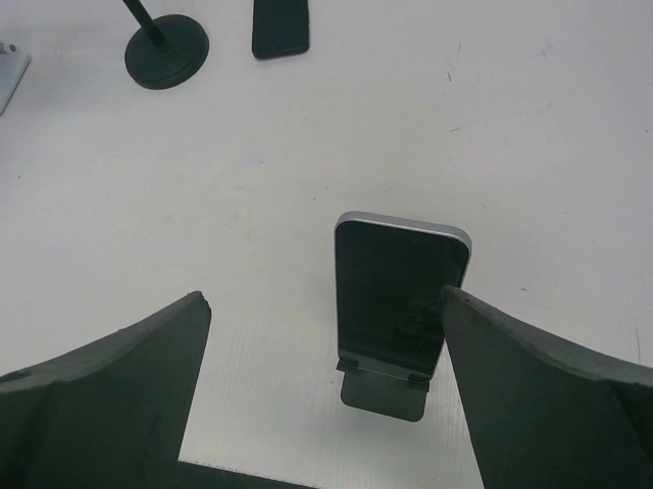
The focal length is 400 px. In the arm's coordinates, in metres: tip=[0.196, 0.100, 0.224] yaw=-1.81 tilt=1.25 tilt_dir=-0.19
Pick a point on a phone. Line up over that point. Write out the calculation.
Phone: at (280, 31)
Spot straight below the gripper: (358, 344)
Offset right in the picture ≈ -0.091 m
Offset up in the picture ≈ 0.387 m
Picture right, in the arm's axes = (cos(yaw), sin(yaw)) = (cos(-1.81), sin(-1.81)) = (-0.237, -0.972)
Picture up, in the arm's axes = (-sin(yaw), cos(yaw)) = (0.972, -0.237)
Move = offset right × picture right + offset up × picture up = -0.091 × (-0.237, -0.972) + 0.387 × (0.972, -0.237) = (0.398, -0.003) m
New position = tip + move = (0.196, 0.100) + (0.398, -0.003) = (0.594, 0.097) m
Distance to move = √(0.398² + (-0.003)²) = 0.398 m
Lined up before the move (within 0.02 m)? 0.398 ≥ 0.02, so no
